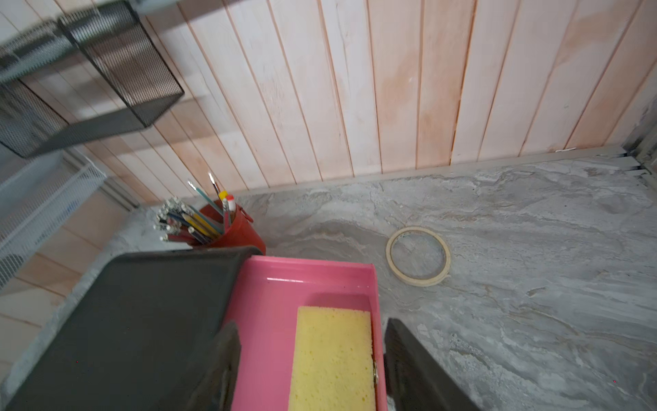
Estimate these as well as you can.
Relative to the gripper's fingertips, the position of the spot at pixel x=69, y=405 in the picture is lower.
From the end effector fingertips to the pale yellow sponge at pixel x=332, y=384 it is 0.13 m.
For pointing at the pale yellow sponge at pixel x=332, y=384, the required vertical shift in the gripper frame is down.
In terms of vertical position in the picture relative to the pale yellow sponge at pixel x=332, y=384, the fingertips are further up.
